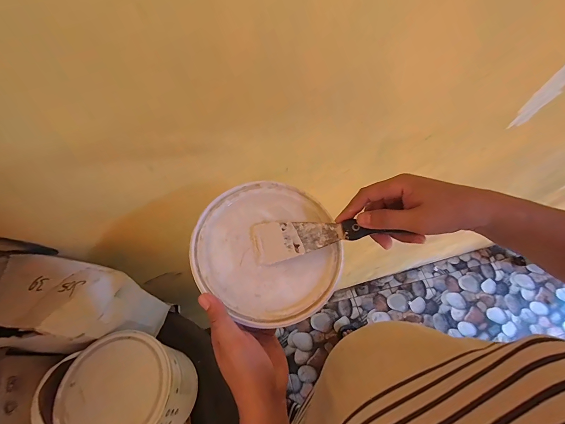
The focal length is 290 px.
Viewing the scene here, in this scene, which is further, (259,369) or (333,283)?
(333,283)

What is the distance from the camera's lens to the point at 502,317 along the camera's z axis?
1.395 metres

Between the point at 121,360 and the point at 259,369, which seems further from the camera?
the point at 121,360

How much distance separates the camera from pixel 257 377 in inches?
10.80

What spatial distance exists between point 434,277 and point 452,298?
124 mm

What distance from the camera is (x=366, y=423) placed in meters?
0.268

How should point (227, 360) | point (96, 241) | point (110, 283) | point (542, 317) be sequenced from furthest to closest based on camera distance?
1. point (542, 317)
2. point (96, 241)
3. point (110, 283)
4. point (227, 360)

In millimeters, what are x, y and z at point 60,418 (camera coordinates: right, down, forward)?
(-347, 323, 448)

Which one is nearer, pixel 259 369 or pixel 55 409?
pixel 259 369

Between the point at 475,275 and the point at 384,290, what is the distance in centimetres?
48.6

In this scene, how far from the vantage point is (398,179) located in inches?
12.46

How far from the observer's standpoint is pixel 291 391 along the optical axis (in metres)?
1.273

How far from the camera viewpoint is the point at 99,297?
440 millimetres

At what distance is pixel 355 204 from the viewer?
333 mm

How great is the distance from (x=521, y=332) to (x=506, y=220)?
1.532 metres

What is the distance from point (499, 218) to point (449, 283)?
4.685 ft

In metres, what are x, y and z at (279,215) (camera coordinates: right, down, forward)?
(-0.004, 0.004, 0.371)

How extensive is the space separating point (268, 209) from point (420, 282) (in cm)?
138.1

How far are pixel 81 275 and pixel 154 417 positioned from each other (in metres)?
0.256

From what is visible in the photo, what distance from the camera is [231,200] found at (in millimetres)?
369

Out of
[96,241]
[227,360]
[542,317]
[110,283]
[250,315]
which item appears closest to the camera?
[227,360]

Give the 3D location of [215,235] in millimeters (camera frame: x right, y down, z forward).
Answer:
(-82, 29, 348)

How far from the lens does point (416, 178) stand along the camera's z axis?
31.3cm
